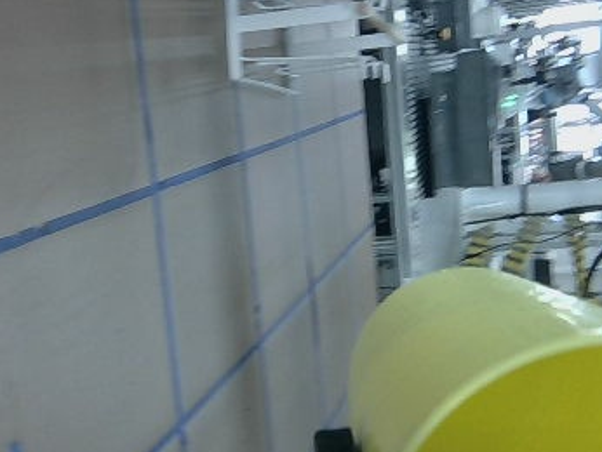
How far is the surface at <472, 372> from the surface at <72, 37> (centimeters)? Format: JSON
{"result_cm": 60}

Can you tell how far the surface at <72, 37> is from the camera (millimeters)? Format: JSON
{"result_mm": 656}

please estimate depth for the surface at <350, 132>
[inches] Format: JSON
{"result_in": 62}

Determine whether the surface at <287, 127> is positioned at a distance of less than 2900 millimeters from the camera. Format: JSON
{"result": true}

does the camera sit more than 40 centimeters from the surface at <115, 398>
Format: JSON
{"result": true}

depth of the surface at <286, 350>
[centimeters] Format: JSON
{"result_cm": 114}

